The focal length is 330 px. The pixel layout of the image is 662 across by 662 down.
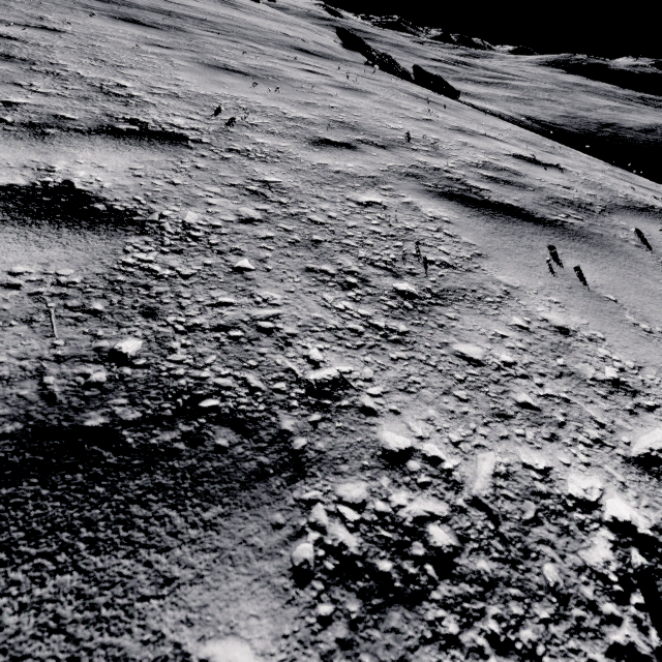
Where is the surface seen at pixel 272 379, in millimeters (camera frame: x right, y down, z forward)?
(-155, 128, 880)

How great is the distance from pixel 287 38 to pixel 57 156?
1230 centimetres

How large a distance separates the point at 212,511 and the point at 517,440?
0.76m

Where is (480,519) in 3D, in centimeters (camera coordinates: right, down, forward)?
(32, 40, 71)

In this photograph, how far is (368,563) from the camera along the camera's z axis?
61 cm

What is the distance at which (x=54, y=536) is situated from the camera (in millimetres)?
563

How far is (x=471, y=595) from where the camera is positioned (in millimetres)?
606

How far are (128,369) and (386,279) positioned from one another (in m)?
0.94

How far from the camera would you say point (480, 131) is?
179 inches

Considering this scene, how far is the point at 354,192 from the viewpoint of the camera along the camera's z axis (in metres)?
1.96

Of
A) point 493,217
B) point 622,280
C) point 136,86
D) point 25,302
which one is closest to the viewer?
point 25,302

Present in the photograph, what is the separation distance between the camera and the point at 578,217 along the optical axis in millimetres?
2375

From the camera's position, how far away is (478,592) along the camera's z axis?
0.61 m

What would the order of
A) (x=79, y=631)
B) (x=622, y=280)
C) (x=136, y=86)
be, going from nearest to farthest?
(x=79, y=631)
(x=622, y=280)
(x=136, y=86)

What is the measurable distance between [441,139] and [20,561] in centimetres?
417

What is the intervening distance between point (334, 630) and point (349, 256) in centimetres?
120

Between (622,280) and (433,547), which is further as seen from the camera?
(622,280)

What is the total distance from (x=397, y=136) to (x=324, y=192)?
75.5 inches

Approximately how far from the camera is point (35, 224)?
1.19 m

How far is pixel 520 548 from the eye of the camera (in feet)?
2.23

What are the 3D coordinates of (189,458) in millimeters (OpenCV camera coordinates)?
(-296, 268, 695)

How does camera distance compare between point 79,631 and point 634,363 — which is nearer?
point 79,631

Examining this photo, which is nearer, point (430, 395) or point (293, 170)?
point (430, 395)
